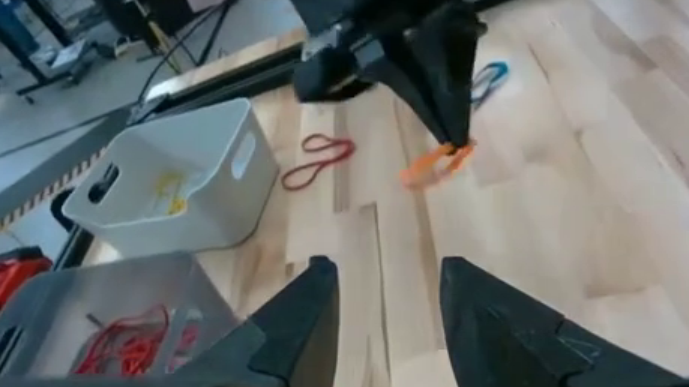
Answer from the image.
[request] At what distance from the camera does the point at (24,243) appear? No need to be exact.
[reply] Roughly 257 centimeters
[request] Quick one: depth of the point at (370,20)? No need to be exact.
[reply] Roughly 30 centimeters
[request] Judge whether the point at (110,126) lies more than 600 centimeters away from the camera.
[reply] No
